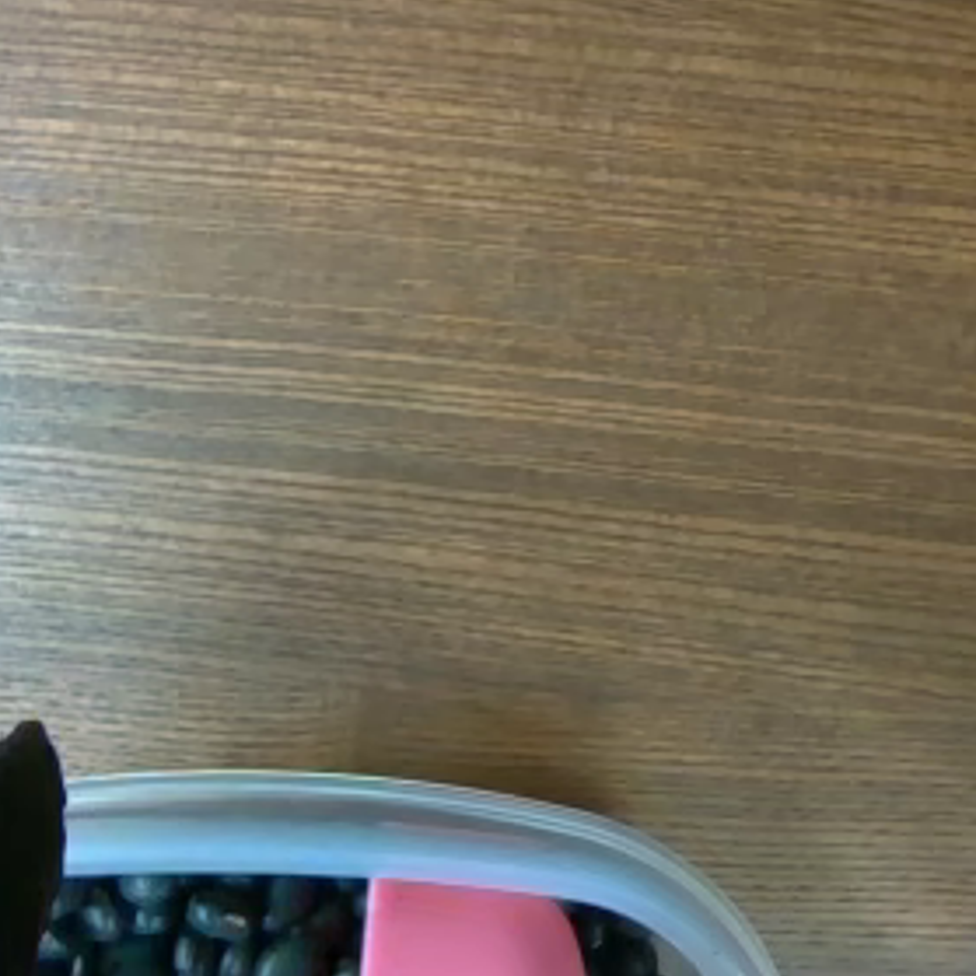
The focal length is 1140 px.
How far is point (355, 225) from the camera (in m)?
0.24
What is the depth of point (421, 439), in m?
0.24
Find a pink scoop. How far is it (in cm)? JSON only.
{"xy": [467, 949], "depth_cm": 17.1}
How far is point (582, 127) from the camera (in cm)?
24.8
